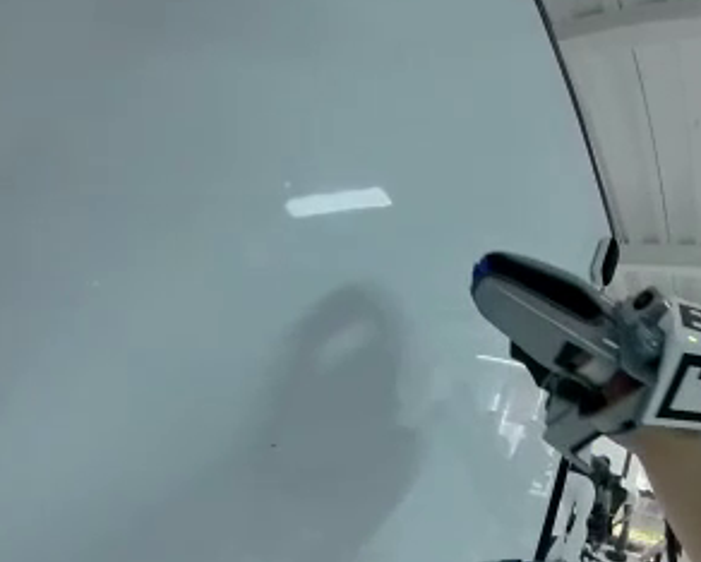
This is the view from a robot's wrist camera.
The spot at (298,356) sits 0.233m from the camera.
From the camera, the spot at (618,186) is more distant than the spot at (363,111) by 1.601m.
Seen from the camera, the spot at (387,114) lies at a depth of 0.278m.
